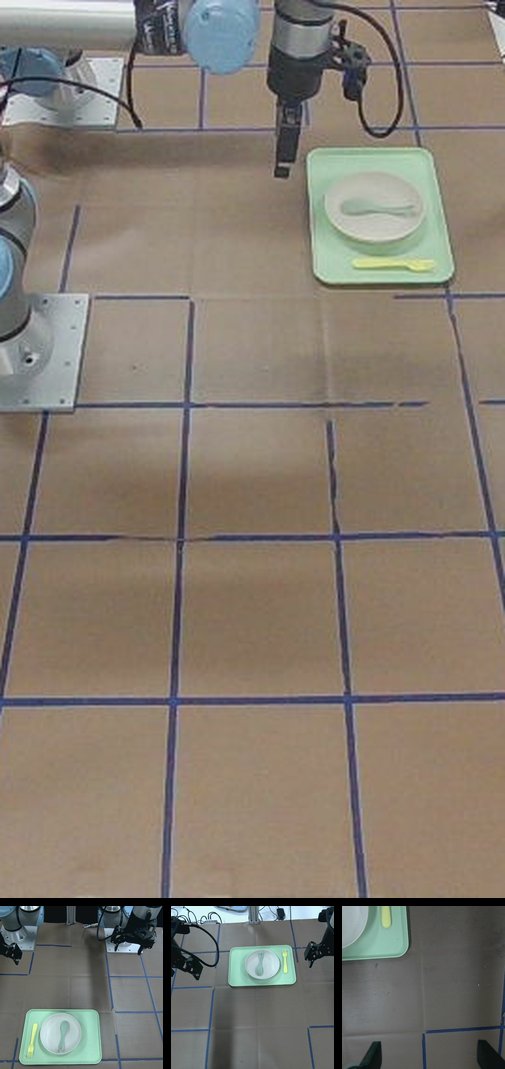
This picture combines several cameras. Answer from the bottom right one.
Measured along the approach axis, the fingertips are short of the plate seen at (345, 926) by 25.1 centimeters.
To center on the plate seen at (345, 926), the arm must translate left.
